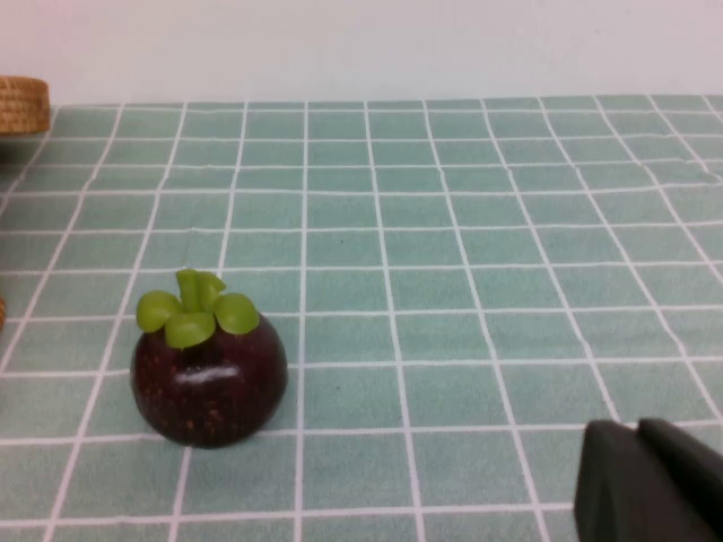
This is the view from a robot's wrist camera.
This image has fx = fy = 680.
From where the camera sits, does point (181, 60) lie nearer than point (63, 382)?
No.
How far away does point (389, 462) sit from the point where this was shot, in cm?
The camera sees point (389, 462) at a depth of 30.8 centimetres.
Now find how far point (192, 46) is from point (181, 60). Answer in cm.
The straight-line distance between point (181, 60) and point (192, 46) is 1.4 centimetres.
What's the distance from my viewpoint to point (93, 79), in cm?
From the lens, point (93, 79) is about 53.9 centimetres away.
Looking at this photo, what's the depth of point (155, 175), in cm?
Relative to the camera, point (155, 175) sits at a depth of 47.7 centimetres.
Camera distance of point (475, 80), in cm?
Looking through the camera, point (475, 80) is about 56.8 centimetres away.
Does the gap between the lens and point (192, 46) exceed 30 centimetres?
Yes.
